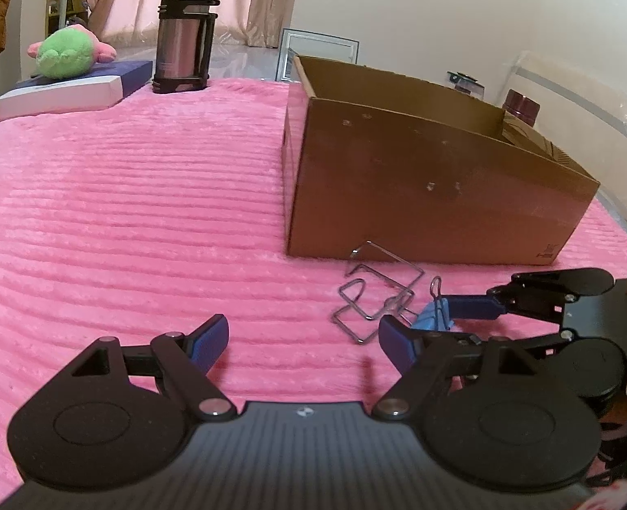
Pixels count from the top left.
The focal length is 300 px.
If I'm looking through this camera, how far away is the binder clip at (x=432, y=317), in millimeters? 197mm.
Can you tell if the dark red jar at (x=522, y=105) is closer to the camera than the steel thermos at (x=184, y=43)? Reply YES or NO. NO.
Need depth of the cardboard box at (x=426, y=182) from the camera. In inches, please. 8.0in.
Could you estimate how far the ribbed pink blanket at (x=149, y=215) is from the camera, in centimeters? 24.5cm.
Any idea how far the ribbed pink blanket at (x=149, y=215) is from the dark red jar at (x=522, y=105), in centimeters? 92.2cm.
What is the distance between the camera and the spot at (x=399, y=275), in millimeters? 248mm.
